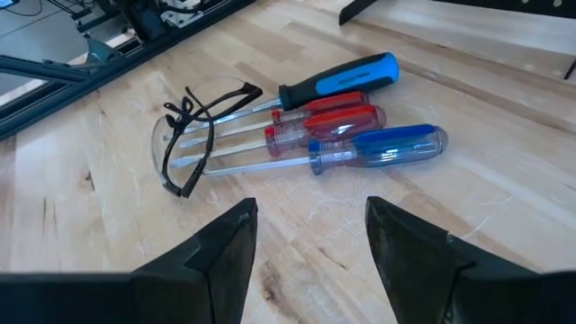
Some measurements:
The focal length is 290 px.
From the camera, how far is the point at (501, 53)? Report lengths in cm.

About 29.6cm.

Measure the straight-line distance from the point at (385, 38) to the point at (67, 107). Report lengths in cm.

About 48.6cm.

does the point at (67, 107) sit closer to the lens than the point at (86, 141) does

Nope.

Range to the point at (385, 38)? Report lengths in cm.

About 36.3cm.

